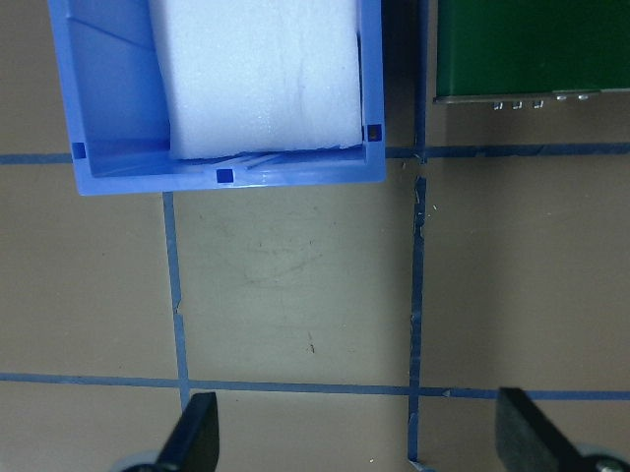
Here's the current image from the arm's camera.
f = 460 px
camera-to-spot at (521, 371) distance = 0.45 metres
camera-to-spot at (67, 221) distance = 0.46 metres
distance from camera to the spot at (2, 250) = 0.47 metres
